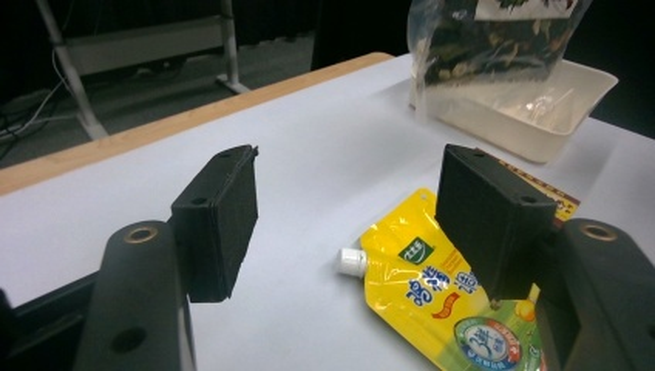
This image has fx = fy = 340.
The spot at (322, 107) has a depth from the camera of 20 in.
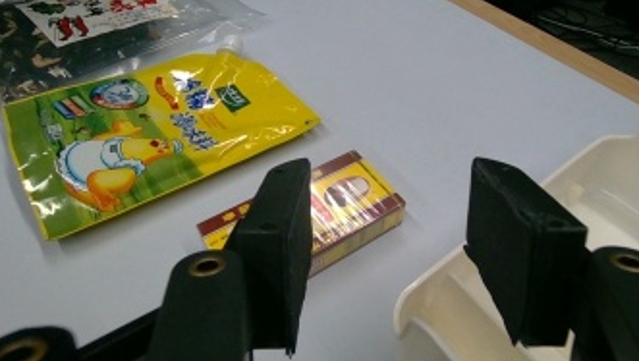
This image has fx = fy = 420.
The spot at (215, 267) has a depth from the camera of 3 in.
